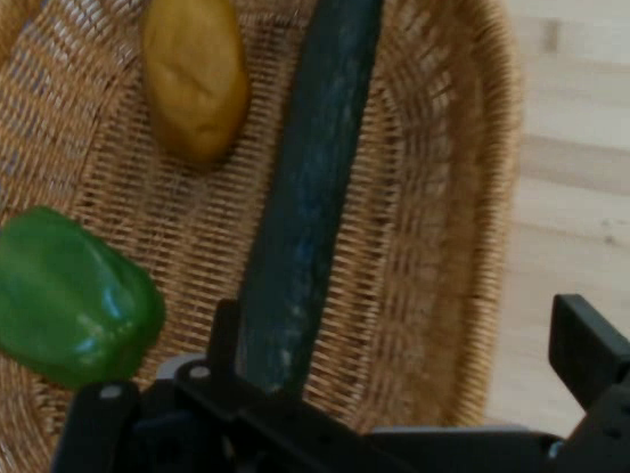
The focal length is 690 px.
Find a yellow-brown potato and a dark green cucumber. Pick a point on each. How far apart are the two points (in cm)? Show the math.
Yellow-brown potato: pixel (195, 74), depth ≈ 32.7 cm
Dark green cucumber: pixel (284, 287), depth ≈ 29.5 cm
Gap in the image plane ≈ 10.6 cm
Depth gap = 32.7 - 29.5 = 3.2 cm
Total distance = sqrt(gap in the image plane^2 + depth gap^2) = sqrt(10.6^2 + 3.2^2) = 11.1 cm
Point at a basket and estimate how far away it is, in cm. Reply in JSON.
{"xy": [41, 122], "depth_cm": 37.5}
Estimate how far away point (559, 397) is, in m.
0.32
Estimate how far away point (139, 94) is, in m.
0.39
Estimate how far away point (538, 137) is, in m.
0.36
